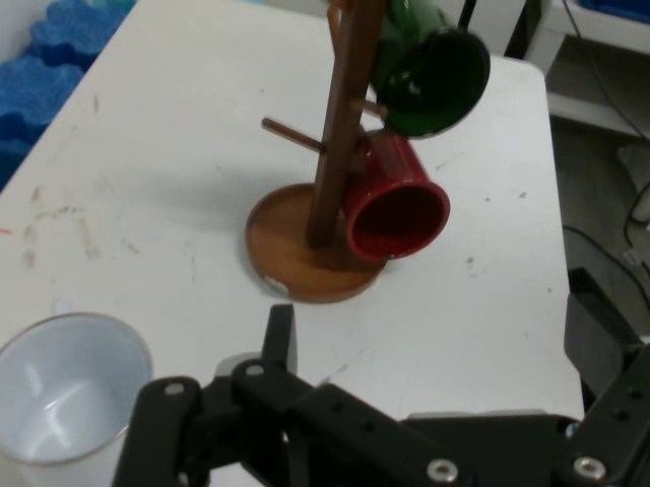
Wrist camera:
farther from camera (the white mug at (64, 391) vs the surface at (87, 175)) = surface at (87, 175)
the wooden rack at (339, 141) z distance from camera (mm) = 511
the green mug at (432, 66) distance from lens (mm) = 518
